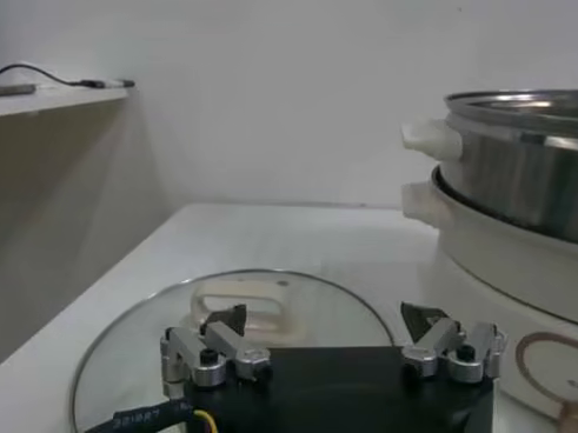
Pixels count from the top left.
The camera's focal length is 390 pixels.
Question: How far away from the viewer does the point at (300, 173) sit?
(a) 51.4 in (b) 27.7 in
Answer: (b)

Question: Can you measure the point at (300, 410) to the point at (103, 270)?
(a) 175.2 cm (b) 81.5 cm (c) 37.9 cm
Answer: (b)

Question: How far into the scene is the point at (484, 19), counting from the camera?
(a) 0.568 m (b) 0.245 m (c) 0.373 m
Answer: (a)

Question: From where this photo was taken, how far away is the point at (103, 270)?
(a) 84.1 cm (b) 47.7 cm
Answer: (a)

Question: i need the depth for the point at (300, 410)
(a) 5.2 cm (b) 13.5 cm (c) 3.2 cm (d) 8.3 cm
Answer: (b)

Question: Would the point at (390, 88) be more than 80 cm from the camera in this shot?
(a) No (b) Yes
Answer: (a)

